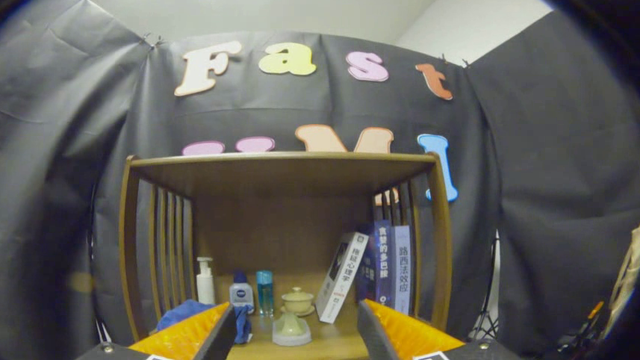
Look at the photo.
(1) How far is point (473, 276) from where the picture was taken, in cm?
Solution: Looks like 78 cm.
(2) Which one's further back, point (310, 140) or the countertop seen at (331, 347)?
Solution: It would be point (310, 140).
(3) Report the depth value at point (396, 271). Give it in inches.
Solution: It's roughly 18 in from the lens.
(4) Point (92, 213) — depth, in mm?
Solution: Point (92, 213) sits about 550 mm away.
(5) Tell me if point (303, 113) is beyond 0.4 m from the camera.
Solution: yes
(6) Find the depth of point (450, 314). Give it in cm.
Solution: About 73 cm from the camera.
